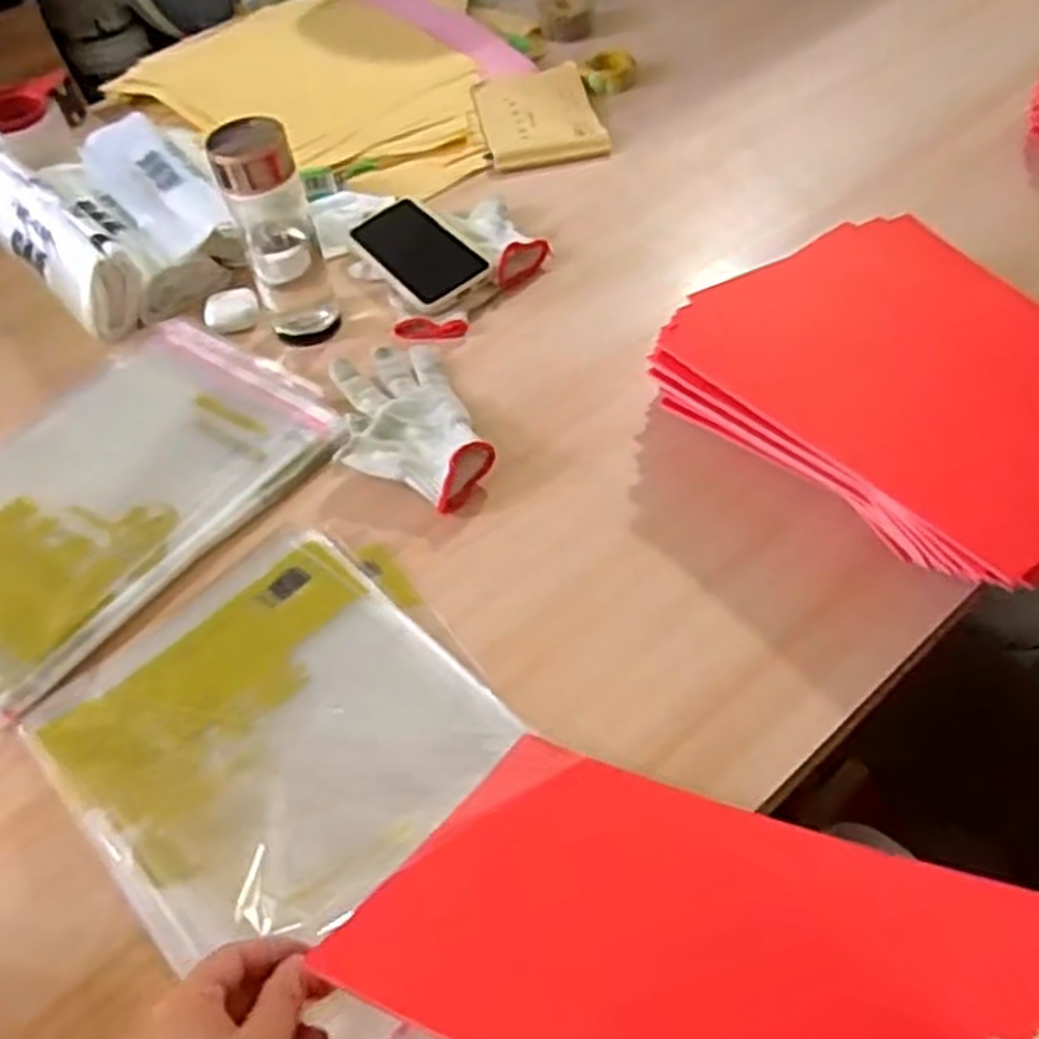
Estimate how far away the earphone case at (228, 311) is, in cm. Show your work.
Edges: (202, 311), (260, 311)
Real size ≈ 5.4 cm
Apparent size = 260 − 202 = 58 px
Focal length ≈ 910 px
Distance = focal length × real size ÷ apparent size = 910 × 5.4 ÷ 58 = 84.7 cm
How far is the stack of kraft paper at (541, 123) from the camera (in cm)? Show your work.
Edges: (481, 132), (593, 107)
Real size ≈ 13.5 cm
Apparent size = √((593 − 481)² + (132 − 107)²) = 115 px
Distance = focal length × real size ÷ apparent size = 910 × 13.5 ÷ 115 = 106.8 cm
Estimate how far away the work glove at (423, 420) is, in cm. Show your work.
Edges: (427, 347), (428, 502)
Real size ≈ 12.6 cm
Apparent size = √((428 − 427)² + (502 − 347)²) = 155 px
Distance = focal length × real size ÷ apparent size = 910 × 12.6 ÷ 155 = 74.0 cm
